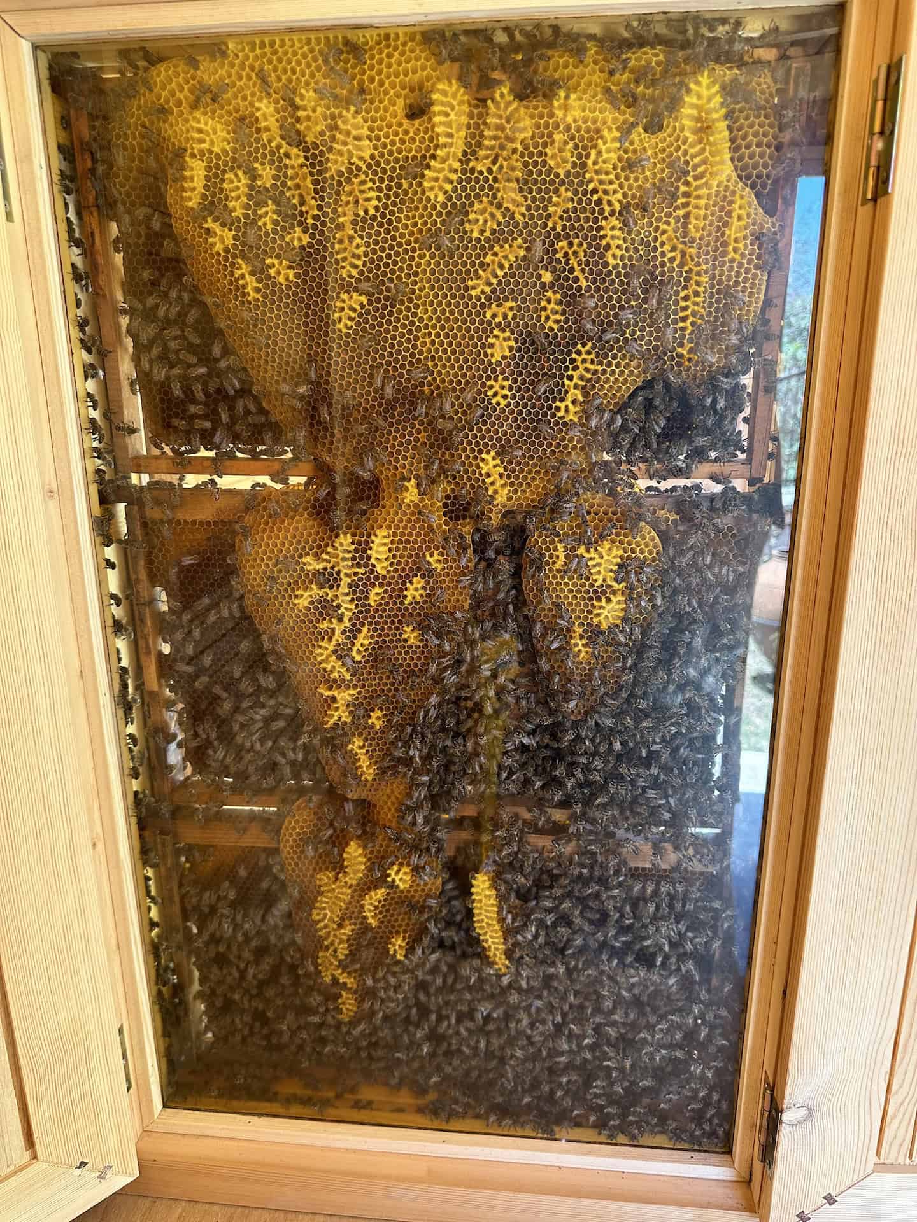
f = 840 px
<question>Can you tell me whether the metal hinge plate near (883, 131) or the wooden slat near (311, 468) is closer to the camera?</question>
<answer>The metal hinge plate.</answer>
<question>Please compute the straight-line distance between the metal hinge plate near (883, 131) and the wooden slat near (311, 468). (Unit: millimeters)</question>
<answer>278 millimeters.</answer>
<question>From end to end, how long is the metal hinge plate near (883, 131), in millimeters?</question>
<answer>55 millimeters.</answer>
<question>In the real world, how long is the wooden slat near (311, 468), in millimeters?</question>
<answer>305 millimeters.</answer>
